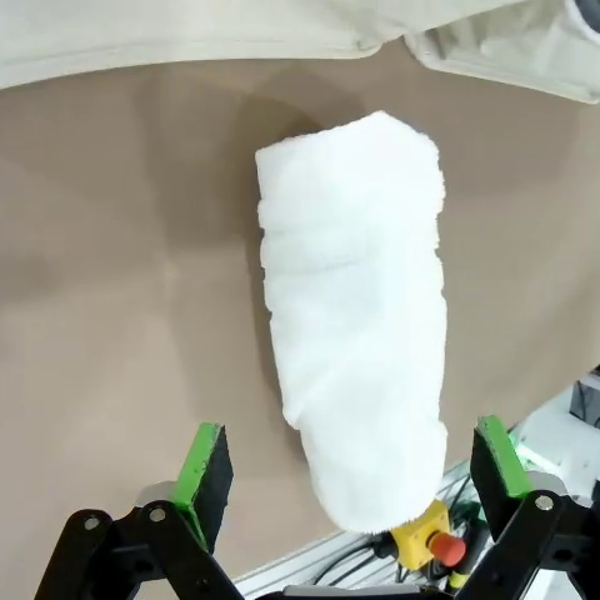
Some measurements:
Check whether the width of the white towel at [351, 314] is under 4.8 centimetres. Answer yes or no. No
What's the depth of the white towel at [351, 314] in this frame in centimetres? 19.5 centimetres
